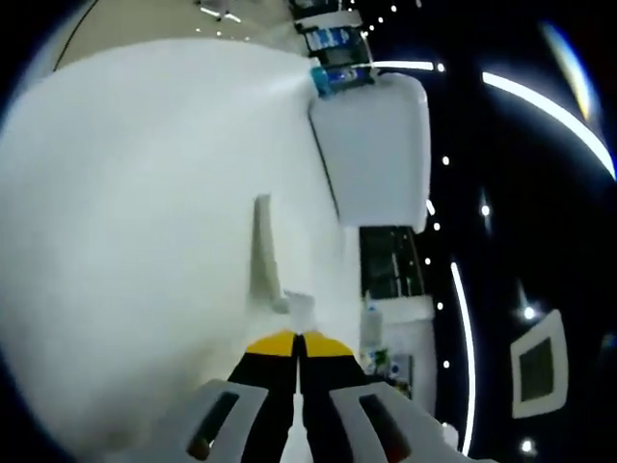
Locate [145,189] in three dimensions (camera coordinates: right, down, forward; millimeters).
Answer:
(-67, -21, 67)

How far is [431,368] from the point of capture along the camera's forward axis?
3.470 m

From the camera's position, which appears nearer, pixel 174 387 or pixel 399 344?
pixel 174 387

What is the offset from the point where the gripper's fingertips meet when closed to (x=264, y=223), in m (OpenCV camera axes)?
(-0.039, -0.067, 0.023)

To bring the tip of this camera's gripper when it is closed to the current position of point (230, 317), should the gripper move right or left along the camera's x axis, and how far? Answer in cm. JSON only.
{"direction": "left", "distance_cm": 5.5}

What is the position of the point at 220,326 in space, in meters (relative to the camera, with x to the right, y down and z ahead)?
(-0.047, 0.050, 0.102)

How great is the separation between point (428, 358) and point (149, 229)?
563.1 centimetres

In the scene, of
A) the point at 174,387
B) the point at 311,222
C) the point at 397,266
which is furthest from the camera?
the point at 397,266

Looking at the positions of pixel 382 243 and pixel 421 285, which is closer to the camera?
pixel 421 285

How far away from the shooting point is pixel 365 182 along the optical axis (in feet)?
1.471

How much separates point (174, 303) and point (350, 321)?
62.3 centimetres

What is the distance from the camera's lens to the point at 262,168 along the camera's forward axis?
0.173 m

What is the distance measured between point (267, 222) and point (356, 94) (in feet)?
1.224

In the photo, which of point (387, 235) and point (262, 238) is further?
point (387, 235)

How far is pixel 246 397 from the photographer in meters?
0.049

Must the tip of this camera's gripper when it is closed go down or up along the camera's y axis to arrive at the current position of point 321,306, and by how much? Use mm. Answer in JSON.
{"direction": "down", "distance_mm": 49}

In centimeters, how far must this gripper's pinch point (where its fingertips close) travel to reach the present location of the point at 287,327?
7.0

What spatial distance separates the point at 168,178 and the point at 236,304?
0.084 m

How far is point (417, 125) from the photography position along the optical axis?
0.304m

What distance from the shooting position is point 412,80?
10.34 inches

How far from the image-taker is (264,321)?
14.8 centimetres

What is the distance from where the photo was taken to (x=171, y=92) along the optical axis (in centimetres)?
7.3

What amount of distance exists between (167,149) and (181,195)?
25mm

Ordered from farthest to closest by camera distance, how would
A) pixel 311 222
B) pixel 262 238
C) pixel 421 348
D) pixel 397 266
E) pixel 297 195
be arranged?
pixel 397 266, pixel 421 348, pixel 311 222, pixel 297 195, pixel 262 238

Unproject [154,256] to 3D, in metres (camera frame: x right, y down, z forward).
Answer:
(-0.063, 0.008, 0.070)

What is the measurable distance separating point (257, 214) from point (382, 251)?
5684 millimetres

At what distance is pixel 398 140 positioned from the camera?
34.5 cm
